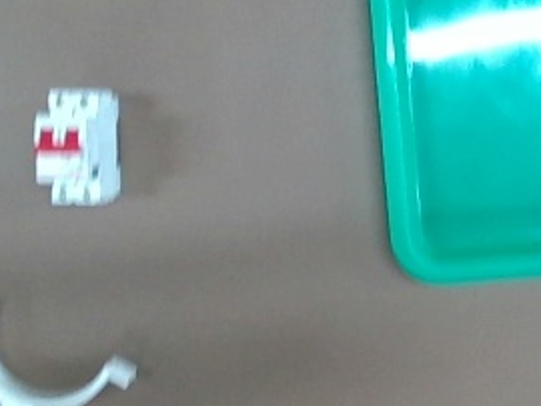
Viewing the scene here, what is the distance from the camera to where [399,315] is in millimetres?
596

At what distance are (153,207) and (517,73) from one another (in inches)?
11.66

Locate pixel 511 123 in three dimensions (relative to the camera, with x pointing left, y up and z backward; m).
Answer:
(-0.181, 0.060, -0.564)

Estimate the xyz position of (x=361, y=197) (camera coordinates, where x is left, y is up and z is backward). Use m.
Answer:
(-0.071, 0.004, -0.590)

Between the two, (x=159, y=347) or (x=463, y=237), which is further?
(x=159, y=347)

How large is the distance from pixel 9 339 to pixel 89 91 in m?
0.210

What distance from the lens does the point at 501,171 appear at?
0.570 m

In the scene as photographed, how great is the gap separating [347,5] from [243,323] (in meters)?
0.257

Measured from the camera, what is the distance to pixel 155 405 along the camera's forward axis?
0.637 meters

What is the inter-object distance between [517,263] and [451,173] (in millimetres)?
84

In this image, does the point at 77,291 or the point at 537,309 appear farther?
the point at 77,291

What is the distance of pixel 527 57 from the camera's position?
1.827ft

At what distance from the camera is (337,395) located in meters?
0.612

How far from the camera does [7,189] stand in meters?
0.635

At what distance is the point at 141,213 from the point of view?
0.620m

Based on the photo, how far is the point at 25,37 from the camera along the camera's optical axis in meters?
0.618

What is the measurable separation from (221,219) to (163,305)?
0.084 m

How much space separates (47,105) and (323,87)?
0.213 metres

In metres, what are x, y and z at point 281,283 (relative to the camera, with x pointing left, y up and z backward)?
(-0.010, -0.063, -0.608)

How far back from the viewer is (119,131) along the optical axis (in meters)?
0.615

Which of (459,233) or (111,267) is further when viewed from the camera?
(111,267)
